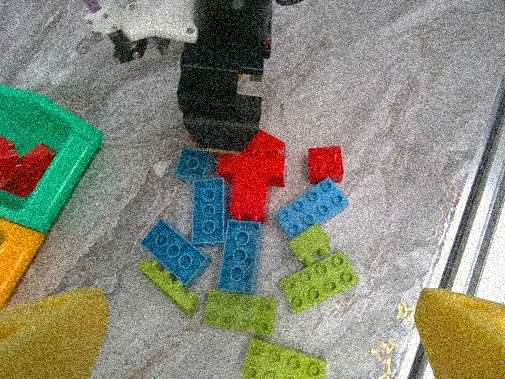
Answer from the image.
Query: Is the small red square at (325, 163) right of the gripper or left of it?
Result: right
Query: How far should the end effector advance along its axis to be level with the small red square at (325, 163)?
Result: 0.212 m
